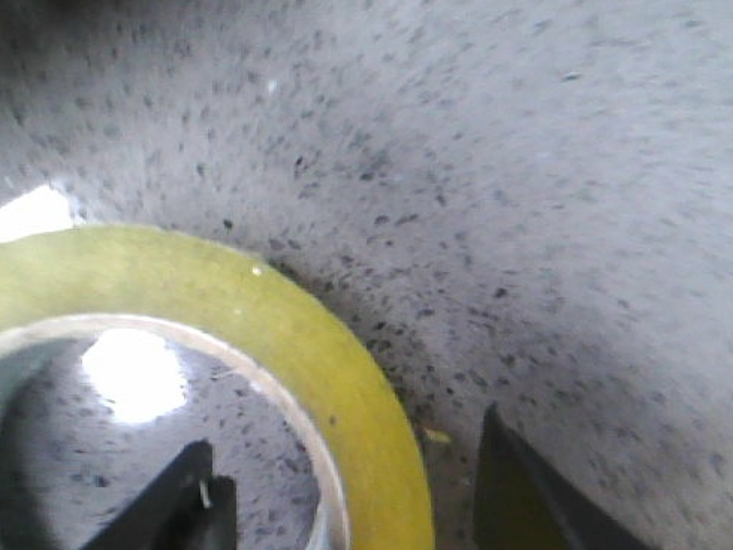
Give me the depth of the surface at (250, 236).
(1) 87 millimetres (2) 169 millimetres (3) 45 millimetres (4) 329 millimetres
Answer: 2
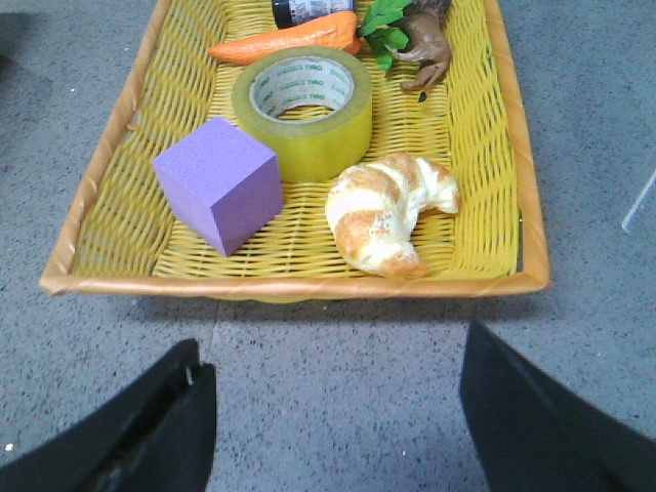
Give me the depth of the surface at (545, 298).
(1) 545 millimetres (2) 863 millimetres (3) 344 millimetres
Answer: 3
